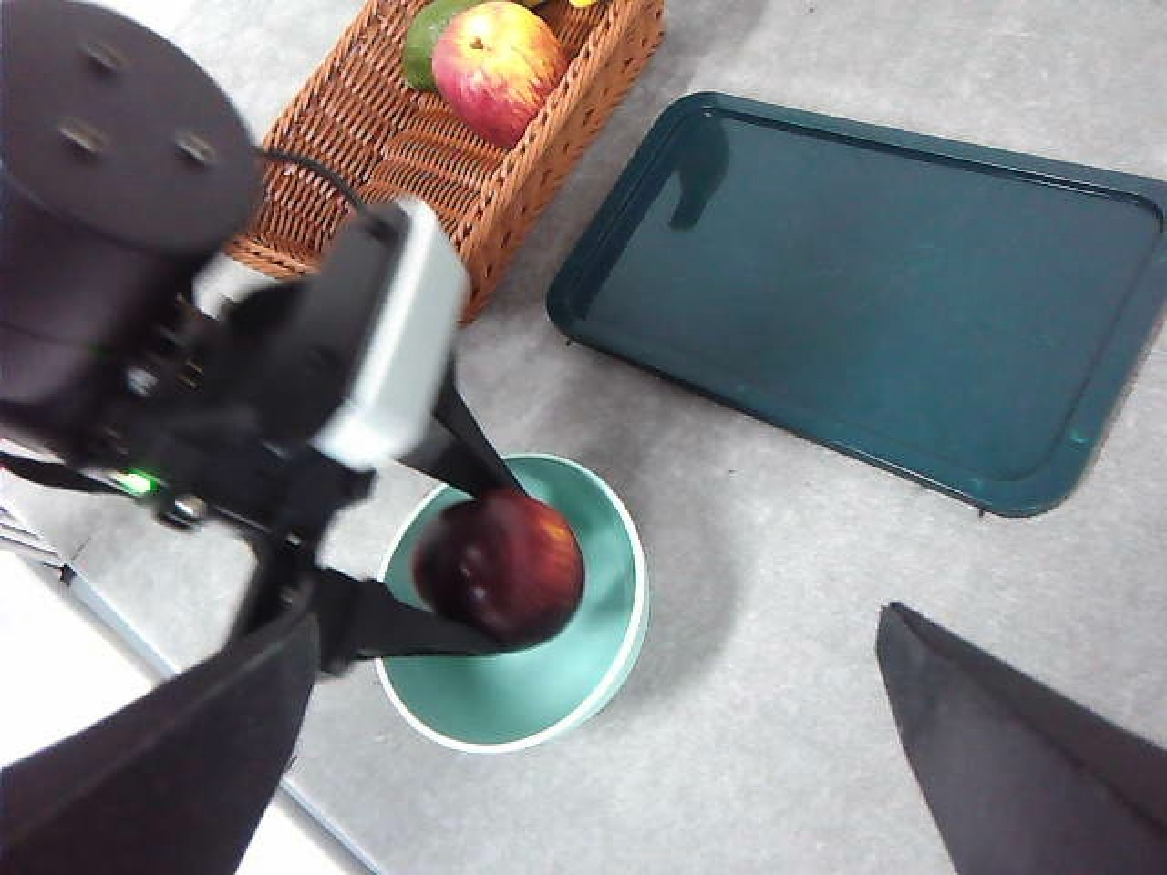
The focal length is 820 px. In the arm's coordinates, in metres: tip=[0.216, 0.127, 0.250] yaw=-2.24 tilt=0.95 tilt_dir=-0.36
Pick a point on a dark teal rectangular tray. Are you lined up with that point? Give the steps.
Dark teal rectangular tray: at (930, 305)
Where the gripper would land if lowered straight down: (835, 796)
Gap right in the picture ≈ 0.069 m
Gap up in the picture ≈ 0.198 m
Picture right, in the arm's axes = (cos(yaw), sin(yaw)) = (cos(-2.24), sin(-2.24)) = (-0.620, -0.784)
Picture up, in the arm's axes = (-sin(yaw), cos(yaw)) = (0.784, -0.620)
Move = gap right * picture right + gap up * picture up = 0.069 * (-0.620, -0.784) + 0.198 * (0.784, -0.620) = (0.112, -0.177) m
Goal = tip + move = (0.216, 0.127) + (0.112, -0.177) = (0.328, -0.050) m
Distance to move = sqrt(0.112^2 + (-0.177)^2) = 0.209 m
Lined up (within 0.02 m)? 0.209 >= 0.02, so no
